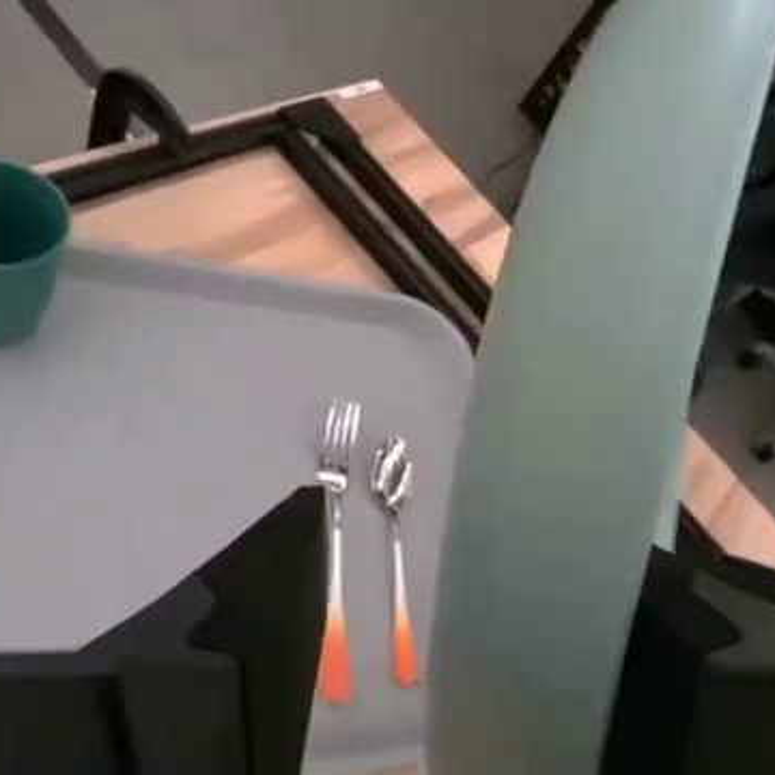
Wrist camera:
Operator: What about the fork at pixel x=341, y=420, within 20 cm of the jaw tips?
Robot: No.
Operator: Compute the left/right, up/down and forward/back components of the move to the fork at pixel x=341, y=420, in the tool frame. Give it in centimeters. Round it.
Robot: Left: 2 cm / down: 15 cm / forward: 40 cm.
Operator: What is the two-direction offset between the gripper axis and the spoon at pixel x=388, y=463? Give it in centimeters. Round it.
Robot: Right: 1 cm / down: 17 cm.
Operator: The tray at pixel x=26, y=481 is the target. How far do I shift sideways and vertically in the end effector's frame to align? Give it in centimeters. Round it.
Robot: Left: 21 cm / down: 14 cm.
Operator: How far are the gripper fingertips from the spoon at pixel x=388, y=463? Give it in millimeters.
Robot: About 420 mm.
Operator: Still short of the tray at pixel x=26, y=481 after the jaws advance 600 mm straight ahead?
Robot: No.
